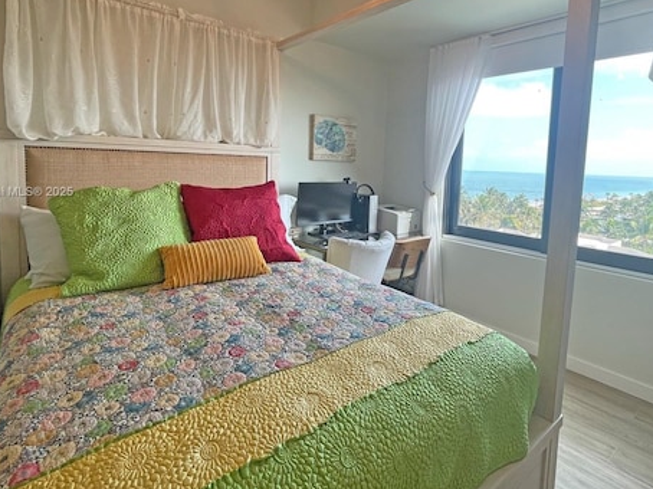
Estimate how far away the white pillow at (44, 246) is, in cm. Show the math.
Opposite edges: (37, 207), (47, 286)
Physical span ≈ 37.0 cm
Span in pixels = √((47 − 37)² + (286 − 207)²) = 80 px
Focal length ≈ 370 px
Depth = focal length × physical span ÷ span in pixels = 370 × 37.0 ÷ 80 = 171.1 cm
